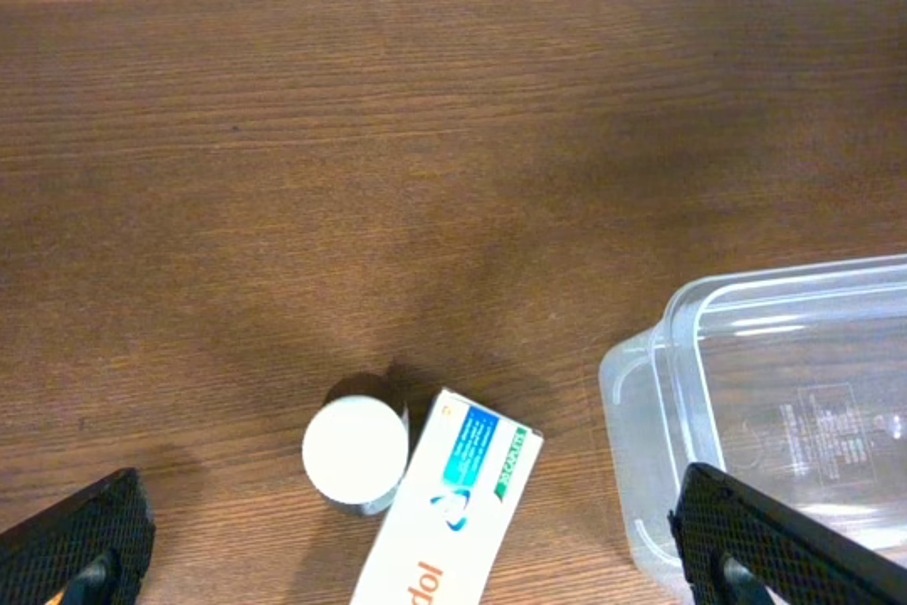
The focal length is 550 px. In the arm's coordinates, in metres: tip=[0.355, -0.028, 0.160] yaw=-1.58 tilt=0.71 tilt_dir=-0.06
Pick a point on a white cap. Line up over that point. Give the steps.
White cap: at (355, 447)
Where the gripper would land: (405, 477)
Gap right in the image: about -0.014 m
Gap up in the image: about 0.008 m
Image right, in the arm's axes = (cos(yaw), sin(yaw)) = (cos(-1.58), sin(-1.58)) = (-0.009, -1.000)
Image up, in the arm's axes = (-sin(yaw), cos(yaw)) = (1.000, -0.009)
Move = gap right * image right + gap up * image up = -0.014 * (-0.009, -1.000) + 0.008 * (1.000, -0.009) = (0.008, 0.014) m
New position = tip + move = (0.355, -0.028) + (0.008, 0.014) = (0.363, -0.014) m
Distance to move = sqrt(0.008^2 + 0.014^2) = 0.016 m
Lined up to begin with (within 0.02 m)? 0.016 < 0.02, so yes
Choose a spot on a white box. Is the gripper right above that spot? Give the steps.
White box: at (429, 562)
Where the gripper would land: (405, 477)
Gap right in the image: about 0.011 m
Gap up in the image: about -0.037 m
Image right, in the arm's axes = (cos(yaw), sin(yaw)) = (cos(-1.58), sin(-1.58)) = (-0.009, -1.000)
Image up, in the arm's axes = (-sin(yaw), cos(yaw)) = (1.000, -0.009)
Move = gap right * image right + gap up * image up = 0.011 * (-0.009, -1.000) + (-0.037) * (1.000, -0.009) = (-0.037, -0.011) m
New position = tip + move = (0.355, -0.028) + (-0.037, -0.011) = (0.318, -0.039) m
Distance to move = sqrt((-0.037)^2 + (-0.011)^2) = 0.039 m
Lined up (within 0.02 m)? 0.039 >= 0.02, so no
